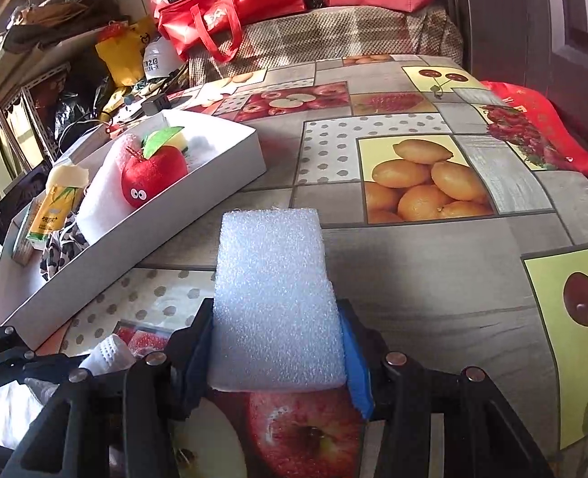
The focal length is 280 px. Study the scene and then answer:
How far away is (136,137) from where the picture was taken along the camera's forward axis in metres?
0.255

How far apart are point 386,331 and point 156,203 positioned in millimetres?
167

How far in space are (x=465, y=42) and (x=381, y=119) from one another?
19.58 inches

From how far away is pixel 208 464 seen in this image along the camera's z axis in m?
0.088

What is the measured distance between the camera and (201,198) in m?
0.203

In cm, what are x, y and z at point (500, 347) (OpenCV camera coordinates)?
(9.9, 5.2, 9.8)

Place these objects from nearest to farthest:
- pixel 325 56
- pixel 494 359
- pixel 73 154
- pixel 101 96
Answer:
pixel 494 359
pixel 73 154
pixel 325 56
pixel 101 96

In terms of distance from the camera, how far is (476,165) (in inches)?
7.33

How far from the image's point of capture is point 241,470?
86 mm

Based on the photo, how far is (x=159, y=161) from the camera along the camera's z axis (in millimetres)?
208

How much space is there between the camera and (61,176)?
257mm

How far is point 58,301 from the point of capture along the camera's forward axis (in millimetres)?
144

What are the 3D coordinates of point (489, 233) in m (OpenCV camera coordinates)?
(0.122, -0.003, 0.143)

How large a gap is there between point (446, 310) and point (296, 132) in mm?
225

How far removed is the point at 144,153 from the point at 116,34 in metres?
0.833

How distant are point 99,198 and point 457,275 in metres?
0.247

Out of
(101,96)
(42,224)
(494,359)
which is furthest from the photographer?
(101,96)

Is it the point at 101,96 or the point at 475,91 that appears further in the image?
the point at 101,96

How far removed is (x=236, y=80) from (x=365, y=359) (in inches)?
22.35

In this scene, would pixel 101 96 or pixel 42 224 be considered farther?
pixel 101 96

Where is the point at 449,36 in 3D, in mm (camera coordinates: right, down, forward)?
(357, -443, 422)

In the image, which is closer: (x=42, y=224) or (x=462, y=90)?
(x=42, y=224)

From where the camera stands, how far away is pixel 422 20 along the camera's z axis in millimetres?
407
